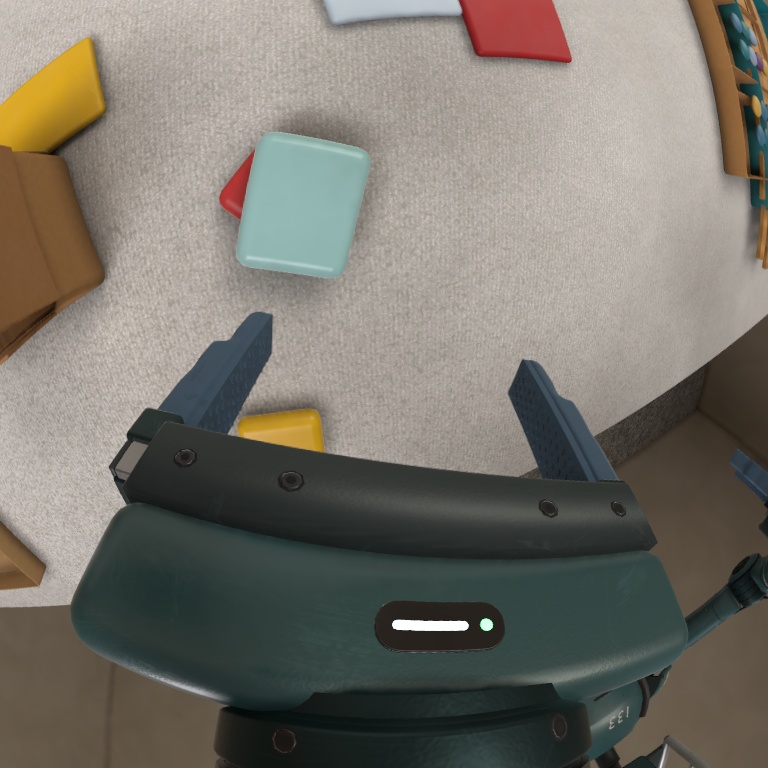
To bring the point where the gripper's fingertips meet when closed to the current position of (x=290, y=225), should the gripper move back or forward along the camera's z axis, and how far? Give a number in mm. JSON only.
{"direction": "forward", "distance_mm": 83}

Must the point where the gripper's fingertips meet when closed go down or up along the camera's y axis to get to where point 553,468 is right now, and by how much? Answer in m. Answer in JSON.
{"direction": "down", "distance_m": 0.042}

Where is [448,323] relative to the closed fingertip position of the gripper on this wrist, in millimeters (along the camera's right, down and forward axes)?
(62, -51, 211)

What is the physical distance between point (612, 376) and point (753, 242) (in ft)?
2.00

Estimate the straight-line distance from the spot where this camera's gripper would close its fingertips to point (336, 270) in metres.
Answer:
0.14

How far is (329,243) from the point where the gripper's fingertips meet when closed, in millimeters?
143

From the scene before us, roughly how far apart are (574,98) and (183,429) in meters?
0.47

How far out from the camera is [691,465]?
5.774 feet

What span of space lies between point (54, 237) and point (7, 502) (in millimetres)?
480

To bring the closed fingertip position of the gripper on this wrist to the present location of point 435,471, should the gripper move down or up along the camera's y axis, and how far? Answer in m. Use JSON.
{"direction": "down", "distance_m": 0.030}

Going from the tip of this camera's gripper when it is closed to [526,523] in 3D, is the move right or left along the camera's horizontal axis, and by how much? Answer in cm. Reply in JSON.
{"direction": "right", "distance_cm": 2.1}

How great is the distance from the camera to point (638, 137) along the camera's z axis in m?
0.30

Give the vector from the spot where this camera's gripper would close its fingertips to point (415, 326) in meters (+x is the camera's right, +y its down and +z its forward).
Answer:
(0.026, -0.046, 0.203)

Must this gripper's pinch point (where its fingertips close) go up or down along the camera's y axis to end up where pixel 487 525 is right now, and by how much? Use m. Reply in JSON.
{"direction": "down", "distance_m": 0.038}

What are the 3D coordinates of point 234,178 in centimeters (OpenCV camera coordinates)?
(-11.9, -16.3, 22.9)

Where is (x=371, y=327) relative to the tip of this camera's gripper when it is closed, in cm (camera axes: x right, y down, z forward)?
(-1.9, -4.3, 19.1)

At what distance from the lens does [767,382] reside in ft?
4.43

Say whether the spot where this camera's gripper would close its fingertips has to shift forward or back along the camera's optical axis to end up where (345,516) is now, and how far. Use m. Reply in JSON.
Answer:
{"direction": "back", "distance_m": 0.097}

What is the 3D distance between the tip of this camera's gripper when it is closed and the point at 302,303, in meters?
0.19

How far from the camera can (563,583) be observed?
0.157ft
